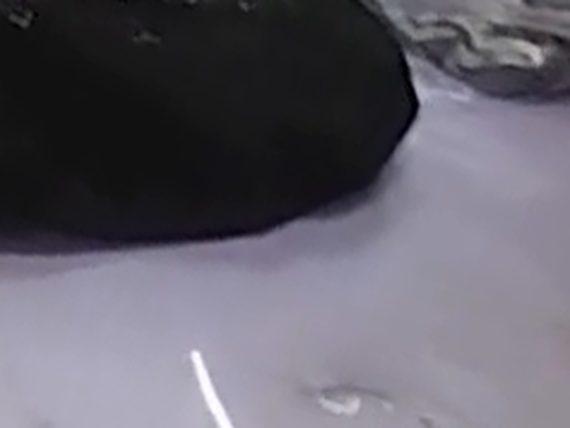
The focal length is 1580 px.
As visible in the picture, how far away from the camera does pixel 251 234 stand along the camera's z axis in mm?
547

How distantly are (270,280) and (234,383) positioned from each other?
75mm

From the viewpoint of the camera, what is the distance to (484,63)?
710 millimetres

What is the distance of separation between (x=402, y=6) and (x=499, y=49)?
5.0 centimetres

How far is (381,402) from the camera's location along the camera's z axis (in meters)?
0.462

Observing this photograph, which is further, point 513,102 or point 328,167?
point 513,102

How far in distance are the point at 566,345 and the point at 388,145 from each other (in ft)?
0.414

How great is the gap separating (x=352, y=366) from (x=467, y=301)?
70 millimetres

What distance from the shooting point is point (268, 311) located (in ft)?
1.636

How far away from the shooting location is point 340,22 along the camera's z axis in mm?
627

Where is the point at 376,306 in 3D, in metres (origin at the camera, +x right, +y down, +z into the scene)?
(0.029, 0.030, 0.518)

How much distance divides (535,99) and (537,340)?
0.753ft

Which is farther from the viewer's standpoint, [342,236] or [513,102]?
[513,102]

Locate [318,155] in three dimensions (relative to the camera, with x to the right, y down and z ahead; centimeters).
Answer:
(1.2, -2.2, 58.3)

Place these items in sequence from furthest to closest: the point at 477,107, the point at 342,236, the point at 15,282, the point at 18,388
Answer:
1. the point at 477,107
2. the point at 342,236
3. the point at 15,282
4. the point at 18,388

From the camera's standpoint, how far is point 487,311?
52.4cm

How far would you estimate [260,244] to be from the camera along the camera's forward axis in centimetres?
54.3

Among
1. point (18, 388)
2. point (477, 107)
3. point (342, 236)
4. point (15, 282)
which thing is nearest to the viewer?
point (18, 388)

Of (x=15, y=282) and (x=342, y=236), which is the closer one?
(x=15, y=282)

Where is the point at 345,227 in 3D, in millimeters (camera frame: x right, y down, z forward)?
(21, 5, 577)

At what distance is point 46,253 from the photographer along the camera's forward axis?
517 mm

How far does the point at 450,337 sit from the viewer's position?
0.499m

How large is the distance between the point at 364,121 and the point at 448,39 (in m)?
0.125
